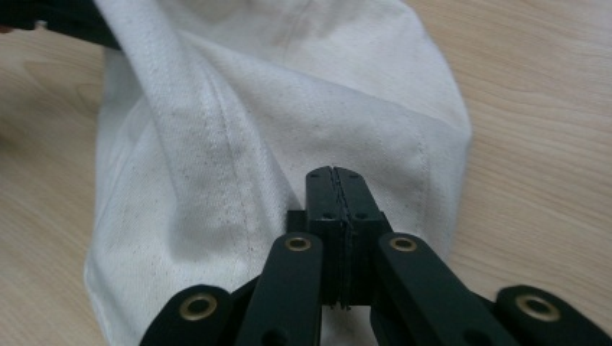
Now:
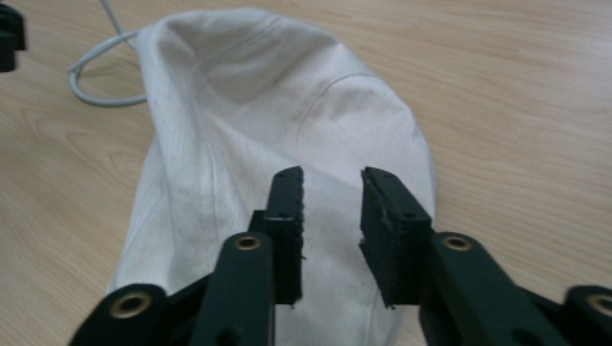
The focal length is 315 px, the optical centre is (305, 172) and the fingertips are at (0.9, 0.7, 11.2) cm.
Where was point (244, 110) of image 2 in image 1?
[218, 32]
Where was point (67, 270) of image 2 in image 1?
[27, 216]
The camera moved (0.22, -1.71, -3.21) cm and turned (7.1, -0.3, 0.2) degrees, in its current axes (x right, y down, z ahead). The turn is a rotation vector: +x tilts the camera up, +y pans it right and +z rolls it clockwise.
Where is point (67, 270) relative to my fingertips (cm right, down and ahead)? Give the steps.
Match in image 1: (27, 216)
Lens distortion: small
Without the rotation = (27, 216) rotated by (-7.1, 0.3, -0.2) degrees = (23, 257)
Disparity in x = 23 - 67 = -44 px
Pixels from centre = 23 - 305 = -282 px
Depth = (focal length * move right - pixels from centre * move ahead) / disparity = (315 * 0.22 - (-282) * (-3.21)) / (-44) = (69.3 - 905.22) / (-44) = -835.92 / (-44) = 19.0 cm
Right of the camera ~ -14.6 cm
Down from the camera ~ 6.0 cm
From the fingertips = (right, down, depth) - fingertips = (-14.6, 6.0, 19.0) - (0.9, 0.7, 11.2) = (-15.5, 5.3, 7.8) cm
Is that point where the fingertips would close? no
